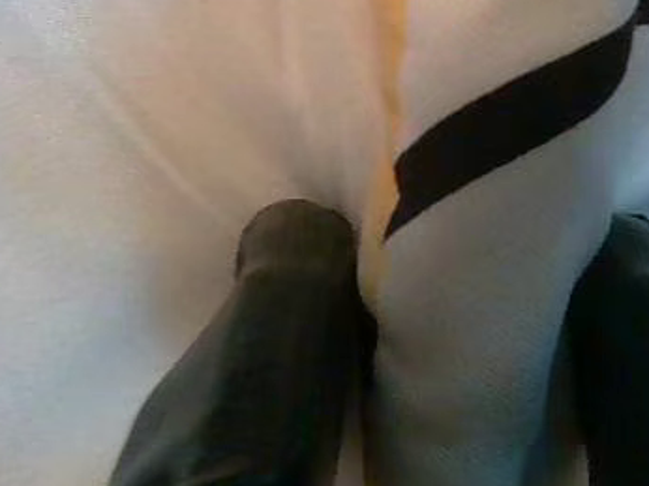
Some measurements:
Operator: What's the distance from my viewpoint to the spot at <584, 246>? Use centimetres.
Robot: It's about 7 cm away.
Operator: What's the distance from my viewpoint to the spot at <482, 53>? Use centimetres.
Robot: It's about 6 cm away.
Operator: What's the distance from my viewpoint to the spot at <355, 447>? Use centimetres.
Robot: It's about 9 cm away.
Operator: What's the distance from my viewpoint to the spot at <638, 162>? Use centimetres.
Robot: It's about 8 cm away.
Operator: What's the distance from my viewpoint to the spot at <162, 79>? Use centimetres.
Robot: It's about 9 cm away.
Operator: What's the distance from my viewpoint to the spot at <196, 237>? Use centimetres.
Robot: It's about 10 cm away.
